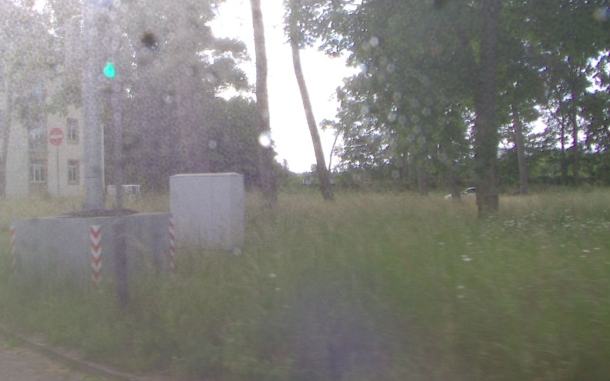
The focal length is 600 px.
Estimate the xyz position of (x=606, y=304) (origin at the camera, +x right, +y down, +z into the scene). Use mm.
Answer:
(1932, 710, 4234)

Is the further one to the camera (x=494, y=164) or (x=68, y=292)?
(x=494, y=164)

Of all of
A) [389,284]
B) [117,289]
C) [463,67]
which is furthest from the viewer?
[463,67]

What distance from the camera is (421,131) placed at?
18201 millimetres

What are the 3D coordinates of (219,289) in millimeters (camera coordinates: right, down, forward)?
(-804, 898, 5585)

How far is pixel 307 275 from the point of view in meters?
5.36

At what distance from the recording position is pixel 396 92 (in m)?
18.3

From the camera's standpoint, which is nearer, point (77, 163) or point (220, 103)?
point (220, 103)

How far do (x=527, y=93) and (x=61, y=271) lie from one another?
16.0 m

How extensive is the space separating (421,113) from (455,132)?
2558 mm

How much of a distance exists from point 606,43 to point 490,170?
4073 mm

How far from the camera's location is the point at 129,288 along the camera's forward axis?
5.34m

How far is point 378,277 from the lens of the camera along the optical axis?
4.34 meters

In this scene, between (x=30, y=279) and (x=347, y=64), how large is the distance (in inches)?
677

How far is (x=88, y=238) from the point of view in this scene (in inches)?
239

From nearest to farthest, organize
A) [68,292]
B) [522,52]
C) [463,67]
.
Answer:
[68,292] → [463,67] → [522,52]

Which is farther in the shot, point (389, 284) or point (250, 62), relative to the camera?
point (250, 62)

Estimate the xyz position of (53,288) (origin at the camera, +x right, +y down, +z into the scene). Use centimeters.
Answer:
(-263, 99, 602)

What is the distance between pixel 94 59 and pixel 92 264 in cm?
250

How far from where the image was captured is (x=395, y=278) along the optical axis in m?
5.03

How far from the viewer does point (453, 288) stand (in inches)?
186

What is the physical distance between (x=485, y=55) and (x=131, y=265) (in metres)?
13.9

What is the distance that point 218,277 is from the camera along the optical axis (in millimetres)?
5576
